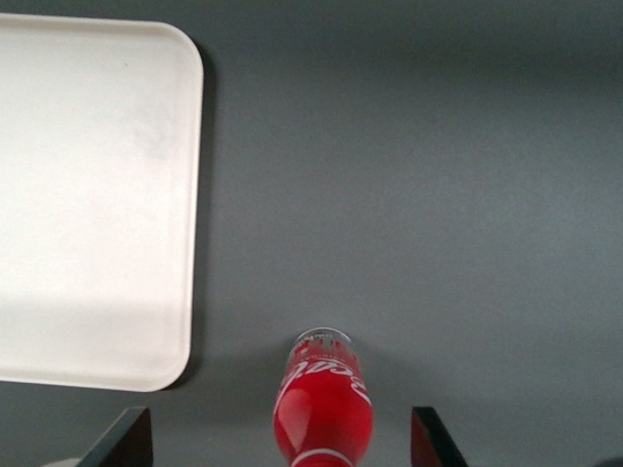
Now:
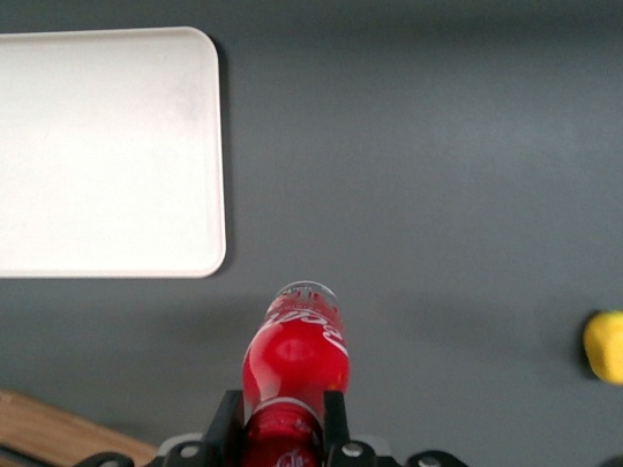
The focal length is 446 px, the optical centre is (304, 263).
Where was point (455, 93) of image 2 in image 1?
[543, 153]
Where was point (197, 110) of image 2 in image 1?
[166, 144]
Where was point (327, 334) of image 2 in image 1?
moved
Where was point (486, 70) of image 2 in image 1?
[589, 125]
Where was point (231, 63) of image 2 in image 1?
[222, 82]
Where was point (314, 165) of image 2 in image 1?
[332, 238]
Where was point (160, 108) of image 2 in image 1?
[111, 137]
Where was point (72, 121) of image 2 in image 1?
out of view
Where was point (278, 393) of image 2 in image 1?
moved
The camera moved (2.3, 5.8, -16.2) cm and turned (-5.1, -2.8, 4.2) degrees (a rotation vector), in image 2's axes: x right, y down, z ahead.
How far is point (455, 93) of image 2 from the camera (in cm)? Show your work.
Match in image 1: (543, 153)
Lens distortion: small
With the camera's turn undone = (543, 153) rotated by (5.1, 2.8, -4.2) degrees = (568, 87)
Shift in x = 568 − 455 = 113 px
Pixels from centre = 568 − 304 = 264 px
Depth = (focal length × move right − pixels from centre × move ahead) ÷ shift = (446 × 2.3 − 264 × (-16.2)) ÷ 113 = (1025.8 − (-4276.8)) ÷ 113 = 5302.6 ÷ 113 = 46.9 cm
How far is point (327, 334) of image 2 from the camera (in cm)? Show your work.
Match in image 1: it moved, so can't triangulate
Estimated depth ≈ 21.2 cm
